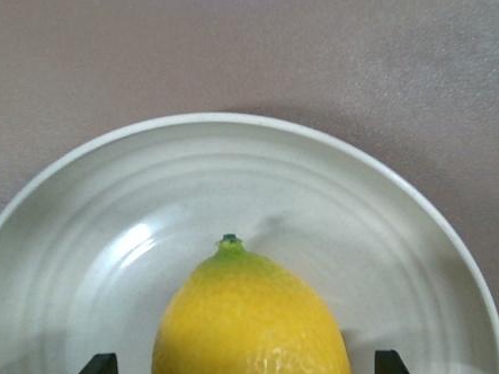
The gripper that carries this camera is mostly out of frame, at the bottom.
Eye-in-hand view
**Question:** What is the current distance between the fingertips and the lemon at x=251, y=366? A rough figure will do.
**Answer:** About 5 centimeters

